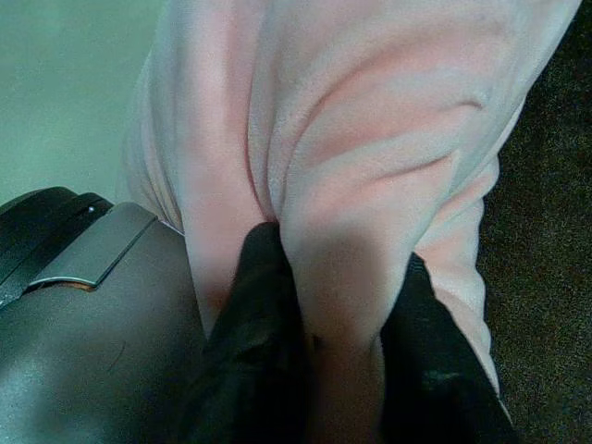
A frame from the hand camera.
Input: How far into the scene is the spot at pixel (106, 343), counting from the camera?
Output: 4.2 inches
Input: How far away from the viewer does the spot at pixel (285, 22) sit?
Output: 3.0 inches
Input: distance from camera to the spot at pixel (6, 289)?
Output: 4.5 inches
